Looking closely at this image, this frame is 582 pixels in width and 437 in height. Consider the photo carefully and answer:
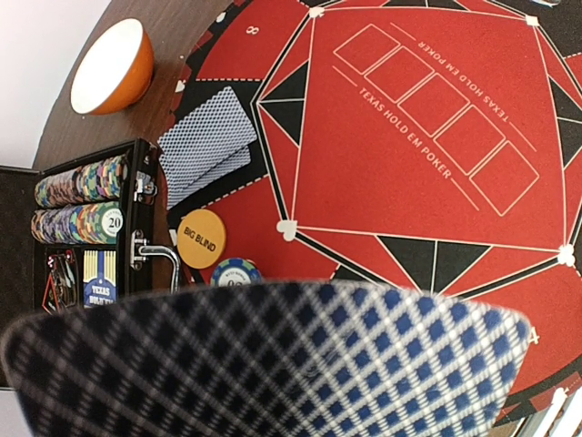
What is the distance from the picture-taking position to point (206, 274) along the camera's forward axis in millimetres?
236

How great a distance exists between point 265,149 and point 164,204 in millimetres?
108

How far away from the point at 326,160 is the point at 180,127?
13.6 centimetres

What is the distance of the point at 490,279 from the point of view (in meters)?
0.176

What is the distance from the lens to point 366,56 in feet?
0.715

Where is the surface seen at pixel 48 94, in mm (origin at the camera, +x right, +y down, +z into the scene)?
(-420, -223, 359)

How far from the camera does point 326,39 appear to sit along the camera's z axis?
23.0 cm

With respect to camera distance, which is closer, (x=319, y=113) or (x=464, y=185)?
(x=464, y=185)

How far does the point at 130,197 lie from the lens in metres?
0.235

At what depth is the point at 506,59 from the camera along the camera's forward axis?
183 millimetres

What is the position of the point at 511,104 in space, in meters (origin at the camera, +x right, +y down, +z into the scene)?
(0.160, -0.093, 0.180)

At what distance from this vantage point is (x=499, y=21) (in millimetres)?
185

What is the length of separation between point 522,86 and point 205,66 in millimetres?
286

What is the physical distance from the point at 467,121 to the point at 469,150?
0.023 m

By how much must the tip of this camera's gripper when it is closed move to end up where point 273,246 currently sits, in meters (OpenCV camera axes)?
(-0.020, -0.039, 0.130)

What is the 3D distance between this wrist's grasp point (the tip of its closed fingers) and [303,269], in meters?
0.124

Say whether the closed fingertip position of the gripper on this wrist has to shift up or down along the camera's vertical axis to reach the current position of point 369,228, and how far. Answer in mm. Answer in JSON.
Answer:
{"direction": "up", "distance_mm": 52}

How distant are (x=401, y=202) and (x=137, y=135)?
10.60 inches

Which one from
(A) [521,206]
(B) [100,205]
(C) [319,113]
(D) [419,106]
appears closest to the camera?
(A) [521,206]

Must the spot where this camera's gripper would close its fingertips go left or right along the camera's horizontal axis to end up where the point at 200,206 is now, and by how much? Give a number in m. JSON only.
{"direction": "left", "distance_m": 0.084}

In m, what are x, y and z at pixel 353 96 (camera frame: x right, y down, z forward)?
(0.041, -0.100, 0.218)

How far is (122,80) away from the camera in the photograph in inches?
9.13

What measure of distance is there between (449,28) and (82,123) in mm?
443

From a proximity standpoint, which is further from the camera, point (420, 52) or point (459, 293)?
point (420, 52)

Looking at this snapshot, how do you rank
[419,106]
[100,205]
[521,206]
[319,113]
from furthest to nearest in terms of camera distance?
1. [100,205]
2. [319,113]
3. [419,106]
4. [521,206]

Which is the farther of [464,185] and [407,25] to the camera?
[407,25]

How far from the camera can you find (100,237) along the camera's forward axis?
9.54 inches
